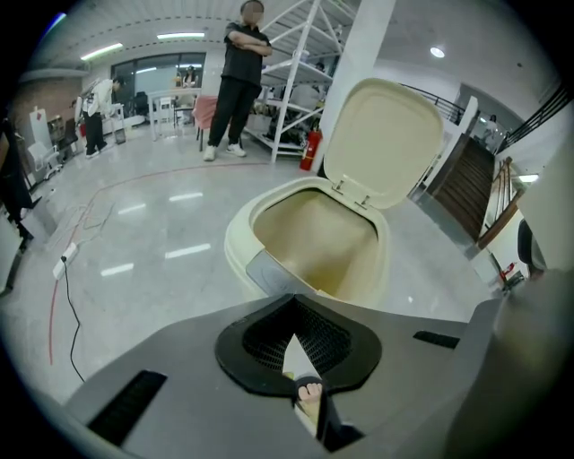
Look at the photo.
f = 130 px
What's farther from the viewpoint: the spot at pixel x=360, y=229 or the spot at x=241, y=245?
=> The spot at pixel x=360, y=229
Distance of the lid at x=385, y=134 from the lens (centimetres)?
=> ~19.2 centimeters
What's the length of the vector from the lid at x=385, y=134 to the spot at x=241, y=245 (centimetres)?
=> ~30.2 centimeters
How far away does the spot at pixel x=201, y=140 sit from the point where this was shot (centimetres)?
=> ~116.7 centimeters
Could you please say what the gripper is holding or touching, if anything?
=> It's hard to be sure, but a small, pale, pointed object with a darker part below it appears to be at the gripper.
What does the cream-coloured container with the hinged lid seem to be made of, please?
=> It seems to be plastic.
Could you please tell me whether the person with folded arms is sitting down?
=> No, they are standing.
